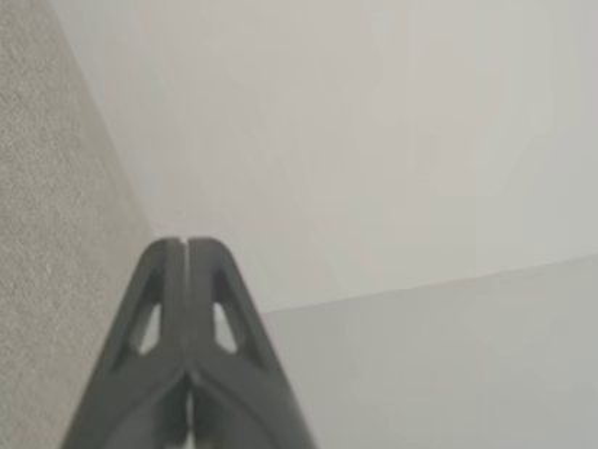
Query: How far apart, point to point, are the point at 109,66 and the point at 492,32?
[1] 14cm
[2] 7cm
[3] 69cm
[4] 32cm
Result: [4] 32cm
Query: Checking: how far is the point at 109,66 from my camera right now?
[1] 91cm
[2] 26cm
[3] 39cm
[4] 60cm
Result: [4] 60cm
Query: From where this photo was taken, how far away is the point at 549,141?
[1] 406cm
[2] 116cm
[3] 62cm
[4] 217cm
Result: [3] 62cm
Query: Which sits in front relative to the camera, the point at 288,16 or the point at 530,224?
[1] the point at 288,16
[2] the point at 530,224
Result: [1] the point at 288,16
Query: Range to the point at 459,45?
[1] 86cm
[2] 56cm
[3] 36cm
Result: [2] 56cm
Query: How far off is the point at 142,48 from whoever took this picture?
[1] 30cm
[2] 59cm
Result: [2] 59cm
